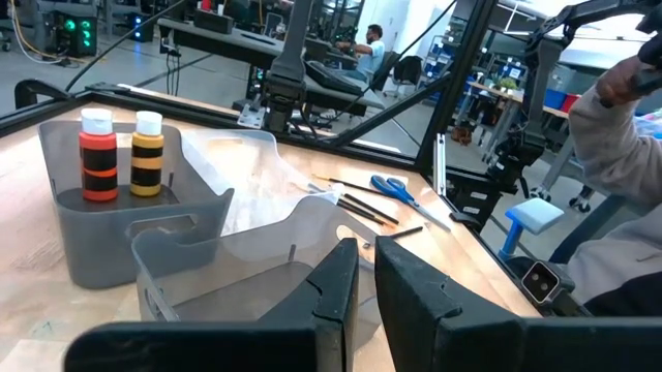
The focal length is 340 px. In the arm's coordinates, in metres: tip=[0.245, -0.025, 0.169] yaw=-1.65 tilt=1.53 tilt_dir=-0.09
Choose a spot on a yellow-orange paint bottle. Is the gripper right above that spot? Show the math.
Yellow-orange paint bottle: pixel (148, 137)
Spot straight below the gripper: below the picture
Error right in the picture ~ -0.215 m
Error up in the picture ~ 0.294 m
Picture right, in the arm's axes = (cos(yaw), sin(yaw)) = (cos(-1.65), sin(-1.65)) = (-0.079, -0.997)
Picture up, in the arm's axes = (-sin(yaw), cos(yaw)) = (0.997, -0.079)
Move = error right * picture right + error up * picture up = -0.215 * (-0.079, -0.997) + 0.294 * (0.997, -0.079) = (0.310, 0.191) m
Target = tip + move = (0.245, -0.025) + (0.310, 0.191) = (0.555, 0.166) m
Length of the move = sqrt(0.310**2 + 0.191**2) = 0.364 m
Lined up (within 0.02 m)? 0.364 >= 0.02, so no
